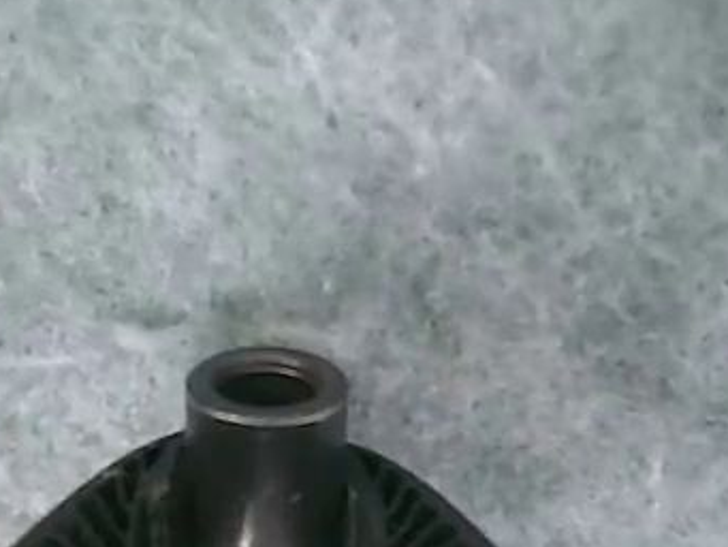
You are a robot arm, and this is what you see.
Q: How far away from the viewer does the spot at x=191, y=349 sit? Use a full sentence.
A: The depth of the spot at x=191, y=349 is 13.0 cm.
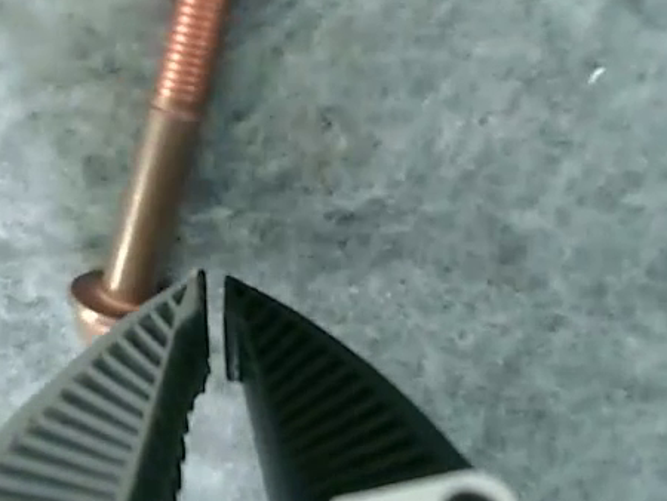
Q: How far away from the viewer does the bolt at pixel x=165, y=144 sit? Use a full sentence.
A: The depth of the bolt at pixel x=165, y=144 is 12.1 cm.
